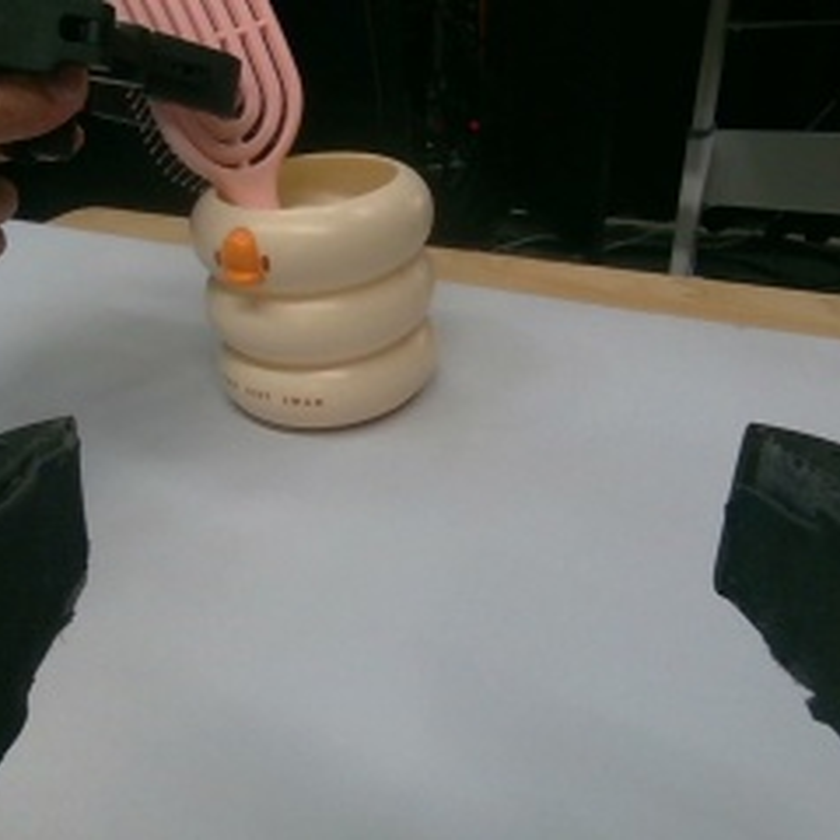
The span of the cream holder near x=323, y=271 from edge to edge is 9.4 centimetres.
